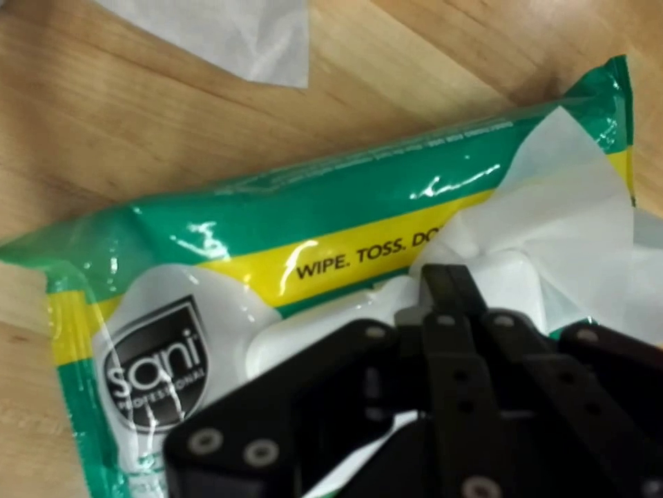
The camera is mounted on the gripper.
measured depth of the spot at column 208, row 118:
182 millimeters.
measured depth of the spot at column 604, row 288:
178 millimeters.
measured depth of the white wipe at column 571, row 214:
174 millimeters.
measured depth of the spot at column 365, row 225:
163 millimeters.
measured depth of the spot at column 346, row 97:
194 millimeters.
measured depth of the spot at column 59, row 32:
164 millimeters.
depth to the spot at column 304, row 360:
109 millimeters.
